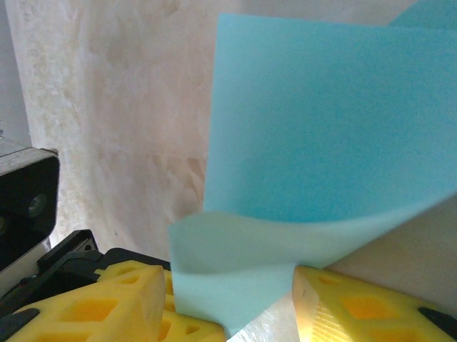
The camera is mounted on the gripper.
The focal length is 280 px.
how far r the fingers from the paper near (333, 115)
(Unit: cm) -> 6.1 centimeters
